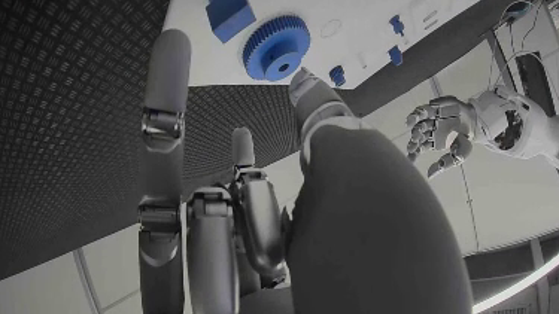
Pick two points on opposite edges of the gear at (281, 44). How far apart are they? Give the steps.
Actual size ~ 5.6 cm
Endpoints: (250, 75), (303, 23)
Size in the image = sqrt((303 - 250)**2 + (75 - 23)**2) = 74 px
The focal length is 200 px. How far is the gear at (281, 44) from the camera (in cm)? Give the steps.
Distance from the camera = focal length * actual size / size in the image = 200 * 5.6 / 74 = 15.1 cm
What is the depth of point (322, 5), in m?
0.14
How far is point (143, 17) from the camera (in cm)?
8.7
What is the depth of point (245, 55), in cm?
14.7
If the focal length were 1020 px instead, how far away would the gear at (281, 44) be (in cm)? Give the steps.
Distance from the camera = focal length * actual size / size in the image = 1020 * 5.6 / 74 = 77.2 cm
